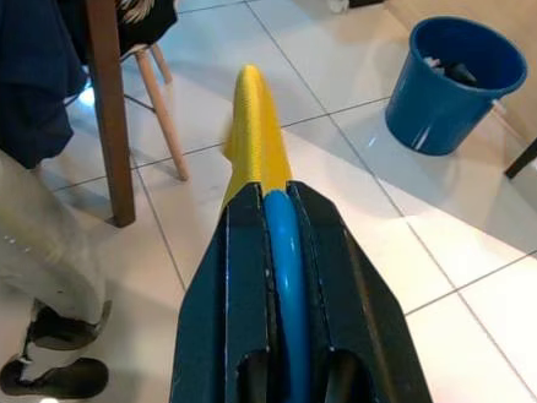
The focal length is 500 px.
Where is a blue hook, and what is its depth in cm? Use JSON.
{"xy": [282, 261], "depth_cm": 7.9}
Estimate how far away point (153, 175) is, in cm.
120.7
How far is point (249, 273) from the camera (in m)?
0.076
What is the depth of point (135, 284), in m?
1.031
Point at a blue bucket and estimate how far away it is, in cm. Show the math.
Position in the image: (456, 87)
Opposite edges: (390, 131), (494, 30)
Apparent size = sqrt((494 - 390)**2 + (131 - 30)**2) = 145 px
Actual size ~ 35.7 cm
Distance from the camera = focal length * actual size / apparent size = 500 * 35.7 / 145 = 123.1 cm
